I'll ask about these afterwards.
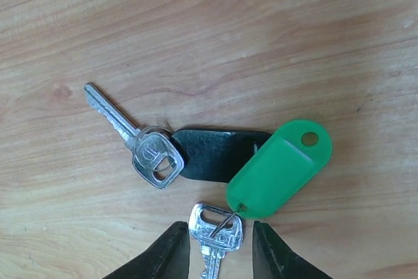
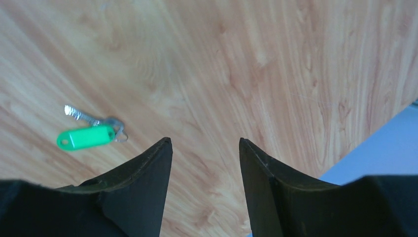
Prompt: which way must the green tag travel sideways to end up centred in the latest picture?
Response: Right.

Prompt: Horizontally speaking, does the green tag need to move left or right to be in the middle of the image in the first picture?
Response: Left.

